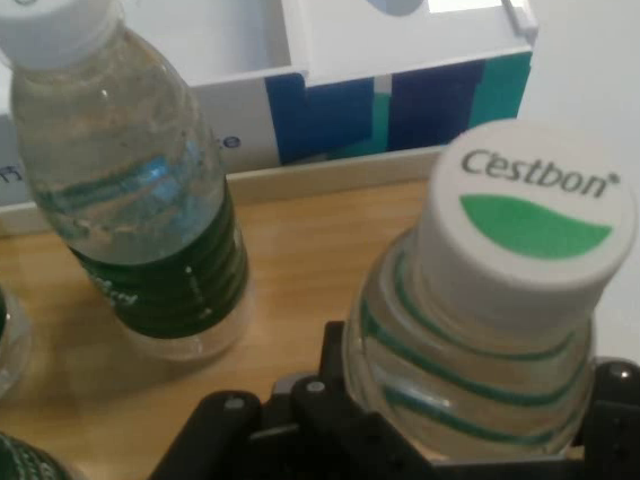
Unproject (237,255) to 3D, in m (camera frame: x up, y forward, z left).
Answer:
(-0.006, 0.271, 0.033)

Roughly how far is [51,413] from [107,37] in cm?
19.5

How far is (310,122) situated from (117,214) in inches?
5.26

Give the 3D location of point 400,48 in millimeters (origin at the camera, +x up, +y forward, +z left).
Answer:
(85, 303, -35)

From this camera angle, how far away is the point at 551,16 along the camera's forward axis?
0.408 meters

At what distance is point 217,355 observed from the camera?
0.312m

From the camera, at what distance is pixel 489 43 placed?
300 mm

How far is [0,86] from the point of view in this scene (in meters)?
0.401

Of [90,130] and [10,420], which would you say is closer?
[90,130]

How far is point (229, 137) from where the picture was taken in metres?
0.323

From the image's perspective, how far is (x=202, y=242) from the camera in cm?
23.7

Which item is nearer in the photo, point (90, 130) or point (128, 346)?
point (90, 130)

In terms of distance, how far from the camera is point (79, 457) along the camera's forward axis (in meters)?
0.293

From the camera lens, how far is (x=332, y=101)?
0.307 metres

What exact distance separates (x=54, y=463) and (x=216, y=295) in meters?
0.083

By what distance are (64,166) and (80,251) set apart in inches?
1.66

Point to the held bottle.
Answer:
(493,326)

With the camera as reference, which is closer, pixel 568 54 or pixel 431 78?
pixel 431 78
